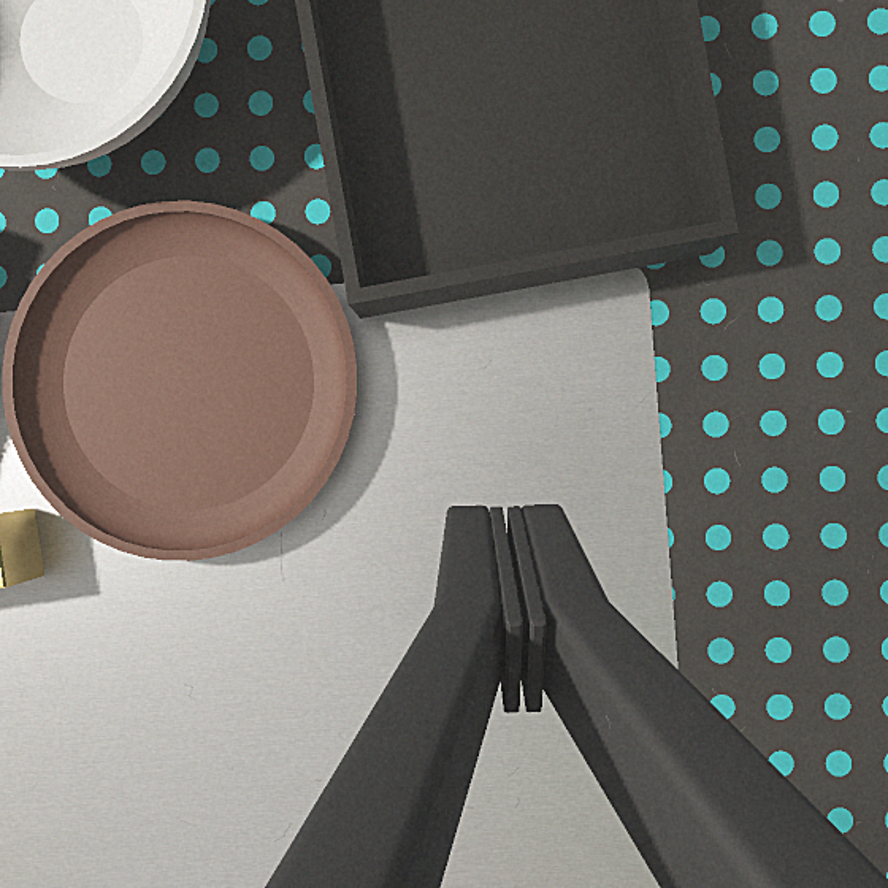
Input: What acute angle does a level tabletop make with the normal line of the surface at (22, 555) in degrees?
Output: 0°
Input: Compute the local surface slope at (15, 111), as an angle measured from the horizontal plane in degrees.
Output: 34°
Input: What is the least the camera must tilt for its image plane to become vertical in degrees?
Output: 88°
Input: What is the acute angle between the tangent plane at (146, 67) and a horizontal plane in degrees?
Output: 31°
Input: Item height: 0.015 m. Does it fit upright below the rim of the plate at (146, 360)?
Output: no
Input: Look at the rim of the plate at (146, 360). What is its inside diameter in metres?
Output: 0.143 m
